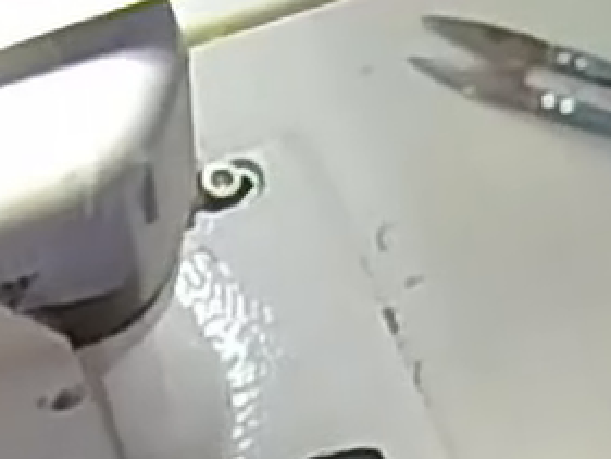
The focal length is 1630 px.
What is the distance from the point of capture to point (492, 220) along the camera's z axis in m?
0.419

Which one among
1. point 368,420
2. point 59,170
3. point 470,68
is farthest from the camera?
point 470,68

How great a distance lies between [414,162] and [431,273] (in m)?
0.031

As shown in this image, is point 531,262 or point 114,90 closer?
point 114,90

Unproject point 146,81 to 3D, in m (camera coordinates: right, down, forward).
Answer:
(-0.023, -0.021, 0.236)

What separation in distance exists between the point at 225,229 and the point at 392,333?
0.049 metres

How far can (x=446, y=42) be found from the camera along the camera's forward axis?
443mm

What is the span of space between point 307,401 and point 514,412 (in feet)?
0.168

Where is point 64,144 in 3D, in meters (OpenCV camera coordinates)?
(-0.033, -0.012, 0.230)

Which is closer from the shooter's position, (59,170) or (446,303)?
(59,170)

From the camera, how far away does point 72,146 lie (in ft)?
0.756

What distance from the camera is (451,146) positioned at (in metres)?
0.428

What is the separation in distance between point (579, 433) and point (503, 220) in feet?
0.194

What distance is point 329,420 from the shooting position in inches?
15.50

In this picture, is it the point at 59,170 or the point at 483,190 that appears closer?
the point at 59,170

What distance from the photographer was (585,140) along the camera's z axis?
0.430m

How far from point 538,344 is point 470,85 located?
75 mm

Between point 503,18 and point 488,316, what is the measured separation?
90 millimetres

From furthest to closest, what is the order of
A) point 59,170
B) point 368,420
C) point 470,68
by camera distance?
point 470,68
point 368,420
point 59,170

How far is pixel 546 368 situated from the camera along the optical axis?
405 mm

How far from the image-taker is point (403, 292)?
411mm

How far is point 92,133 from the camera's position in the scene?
23.1 centimetres

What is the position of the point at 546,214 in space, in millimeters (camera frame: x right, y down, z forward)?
(63, -4, 420)
